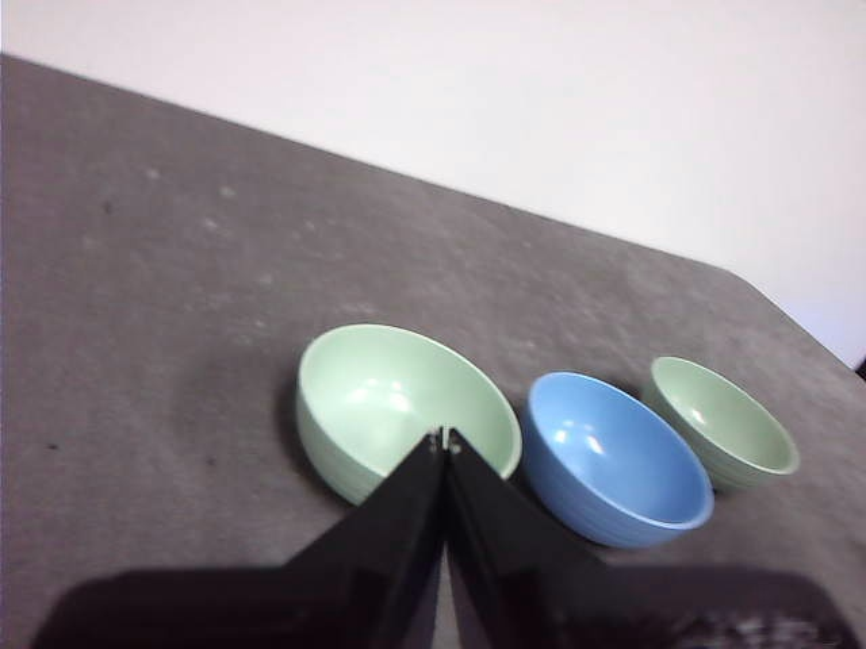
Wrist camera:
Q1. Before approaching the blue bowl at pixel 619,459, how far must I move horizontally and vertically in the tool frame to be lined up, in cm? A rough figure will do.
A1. right by 13 cm, down by 19 cm

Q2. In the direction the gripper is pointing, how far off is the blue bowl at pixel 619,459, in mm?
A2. 286 mm

